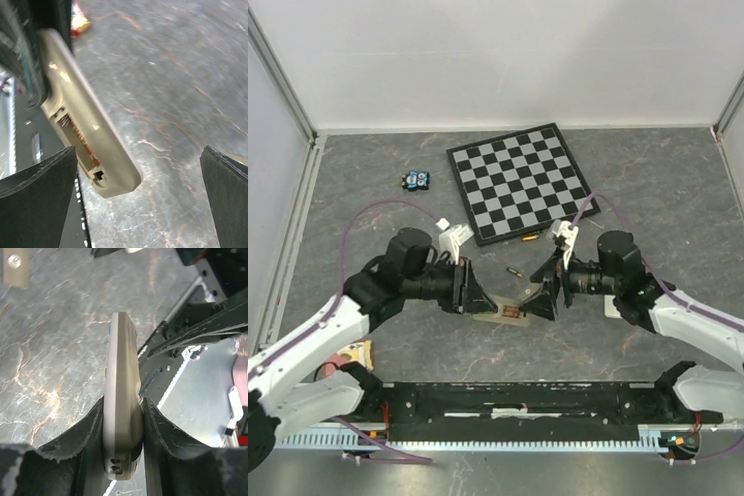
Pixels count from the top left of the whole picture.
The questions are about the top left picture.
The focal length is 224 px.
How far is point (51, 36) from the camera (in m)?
0.147
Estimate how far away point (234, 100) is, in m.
0.269
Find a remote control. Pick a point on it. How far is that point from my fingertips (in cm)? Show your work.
Where the fingertips would meet: at (138, 150), depth ~ 15.0 cm
Remote control: at (93, 145), depth ~ 15.6 cm
Forward = object depth - fingertip depth = 15.6 - 15.0 = 0.6 cm
Right of the fingertips ~ -3.1 cm
Down from the fingertips ~ -0.3 cm
Straight-line distance = sqrt(forward**2 + right**2 + down**2) = sqrt(0.6**2 + (-3.1)**2 + (-0.3)**2) = 3.2 cm
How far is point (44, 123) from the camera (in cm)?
38.2
